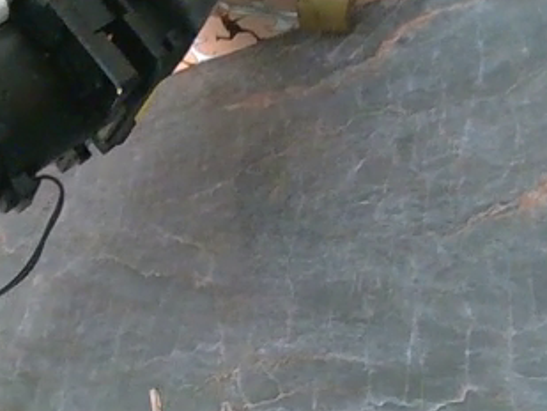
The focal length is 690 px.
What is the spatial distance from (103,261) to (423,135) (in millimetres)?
199

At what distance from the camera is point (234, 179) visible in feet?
1.16

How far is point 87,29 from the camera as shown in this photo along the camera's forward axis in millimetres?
238

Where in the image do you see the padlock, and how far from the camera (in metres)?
(326,4), 0.333 metres

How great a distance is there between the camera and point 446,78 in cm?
30.0

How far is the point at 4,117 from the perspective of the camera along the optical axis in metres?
0.24

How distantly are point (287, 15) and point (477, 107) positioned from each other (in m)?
0.12

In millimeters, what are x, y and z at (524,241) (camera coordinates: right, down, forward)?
(86, 13, 248)

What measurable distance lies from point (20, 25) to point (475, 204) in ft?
0.60

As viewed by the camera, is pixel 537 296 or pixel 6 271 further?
pixel 6 271

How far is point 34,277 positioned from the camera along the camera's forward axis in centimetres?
43.4

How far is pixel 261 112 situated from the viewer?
14.41 inches

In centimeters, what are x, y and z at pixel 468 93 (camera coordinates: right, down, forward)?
(7.8, -4.5, 29.0)

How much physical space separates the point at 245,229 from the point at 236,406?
0.09 m

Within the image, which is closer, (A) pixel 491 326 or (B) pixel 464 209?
(A) pixel 491 326

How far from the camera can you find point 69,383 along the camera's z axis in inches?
14.43

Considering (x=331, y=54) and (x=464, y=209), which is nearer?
(x=464, y=209)

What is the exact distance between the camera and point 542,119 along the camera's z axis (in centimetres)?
26.5
